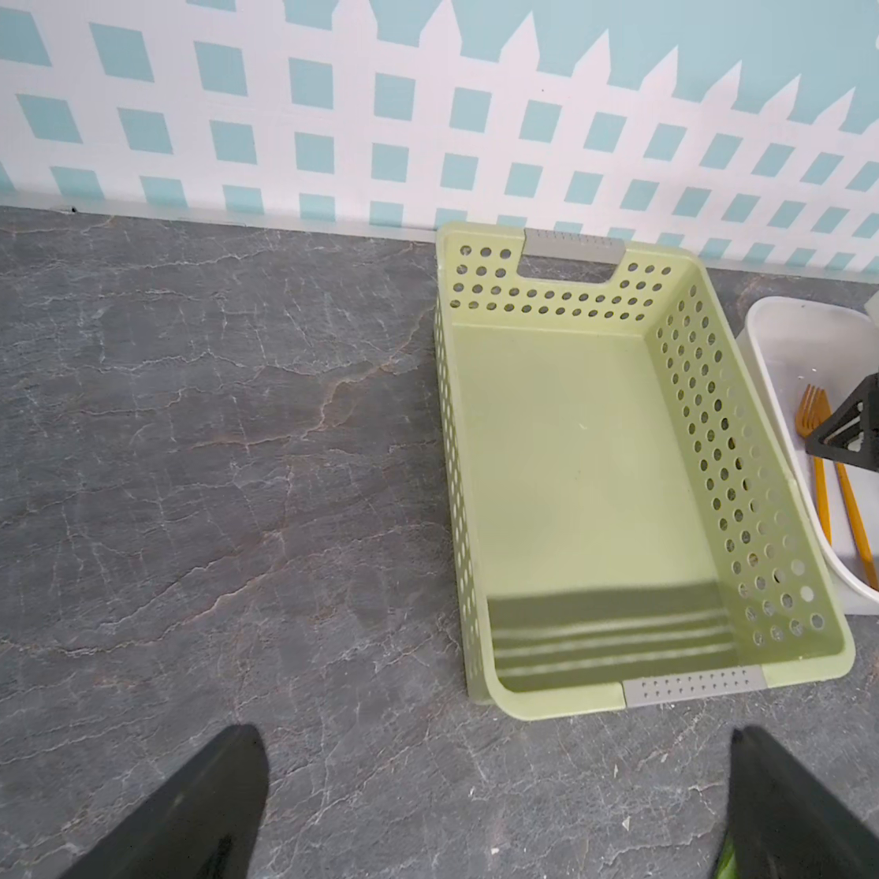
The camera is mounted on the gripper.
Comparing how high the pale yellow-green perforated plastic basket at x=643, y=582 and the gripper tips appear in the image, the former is higher.
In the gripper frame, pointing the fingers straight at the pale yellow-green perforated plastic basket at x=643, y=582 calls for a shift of 0.107 metres right and 0.148 metres down.
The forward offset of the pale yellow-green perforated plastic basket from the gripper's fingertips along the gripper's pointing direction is 0.227 metres.
